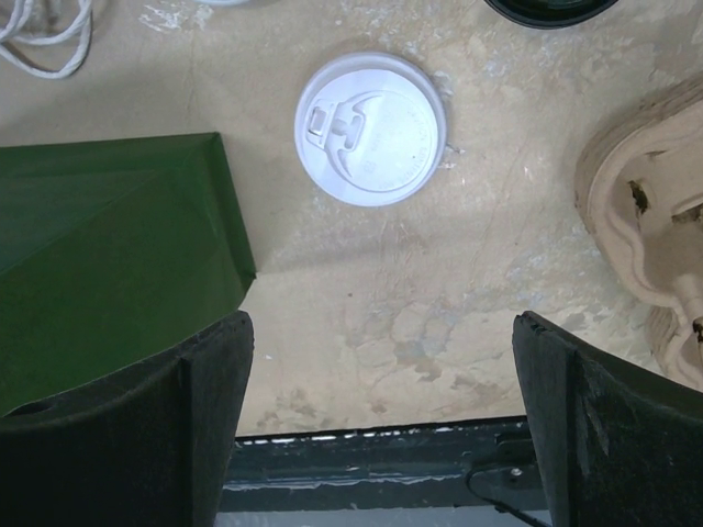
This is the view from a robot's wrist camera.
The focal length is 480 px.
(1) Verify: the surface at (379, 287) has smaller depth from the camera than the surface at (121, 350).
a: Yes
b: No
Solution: b: No
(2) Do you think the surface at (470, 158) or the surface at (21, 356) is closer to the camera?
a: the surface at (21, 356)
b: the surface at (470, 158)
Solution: a: the surface at (21, 356)
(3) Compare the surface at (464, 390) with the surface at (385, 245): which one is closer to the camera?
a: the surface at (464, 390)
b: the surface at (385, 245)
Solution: b: the surface at (385, 245)
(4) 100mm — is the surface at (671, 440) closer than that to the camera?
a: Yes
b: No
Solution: a: Yes
